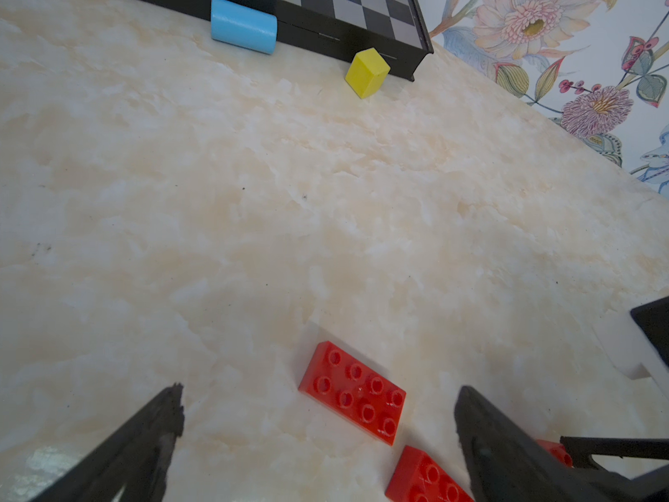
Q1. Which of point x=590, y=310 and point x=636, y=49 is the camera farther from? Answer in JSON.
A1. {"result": "point x=636, y=49"}

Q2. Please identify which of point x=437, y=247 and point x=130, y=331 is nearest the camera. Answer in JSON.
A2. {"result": "point x=130, y=331"}

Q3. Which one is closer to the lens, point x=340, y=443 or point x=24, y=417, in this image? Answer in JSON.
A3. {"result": "point x=24, y=417"}

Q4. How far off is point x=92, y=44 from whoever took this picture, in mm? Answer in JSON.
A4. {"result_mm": 208}

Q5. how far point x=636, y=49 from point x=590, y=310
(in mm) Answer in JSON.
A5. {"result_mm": 345}

